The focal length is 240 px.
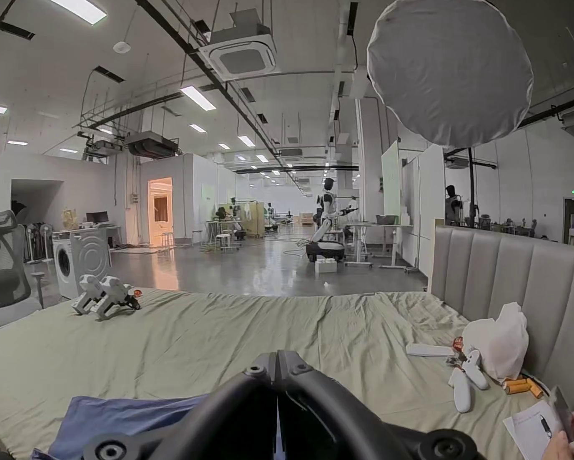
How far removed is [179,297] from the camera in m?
1.122

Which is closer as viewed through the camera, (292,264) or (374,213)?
(292,264)

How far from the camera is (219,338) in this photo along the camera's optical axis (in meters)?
0.720

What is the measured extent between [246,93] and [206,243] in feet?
16.468

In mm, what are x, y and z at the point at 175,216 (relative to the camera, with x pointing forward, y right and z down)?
(7219, -3635, -493)

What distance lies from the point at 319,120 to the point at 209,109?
4.570 metres

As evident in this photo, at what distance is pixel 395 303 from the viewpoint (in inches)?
38.70

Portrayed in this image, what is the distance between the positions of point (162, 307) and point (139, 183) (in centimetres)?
810.6

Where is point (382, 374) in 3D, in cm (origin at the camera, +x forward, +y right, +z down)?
(50.3, 25.2, 36.7)

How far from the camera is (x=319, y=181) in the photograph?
24.994ft

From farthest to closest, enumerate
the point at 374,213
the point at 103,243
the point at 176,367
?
the point at 374,213 → the point at 103,243 → the point at 176,367

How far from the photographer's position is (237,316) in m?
0.915

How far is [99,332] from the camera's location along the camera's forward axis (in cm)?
65.6

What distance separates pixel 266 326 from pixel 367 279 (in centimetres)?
265.9

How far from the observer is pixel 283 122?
8.427 meters

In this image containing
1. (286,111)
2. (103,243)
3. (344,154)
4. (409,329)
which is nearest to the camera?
(409,329)

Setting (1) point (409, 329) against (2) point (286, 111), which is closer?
(1) point (409, 329)

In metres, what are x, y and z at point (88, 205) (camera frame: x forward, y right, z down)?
(5.861, -6.334, -0.941)

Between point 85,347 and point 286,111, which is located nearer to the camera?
point 85,347

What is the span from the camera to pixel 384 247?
4.819 metres

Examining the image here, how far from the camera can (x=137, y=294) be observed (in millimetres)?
1091

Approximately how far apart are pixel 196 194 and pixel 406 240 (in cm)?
621.8

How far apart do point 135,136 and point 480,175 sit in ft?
40.108
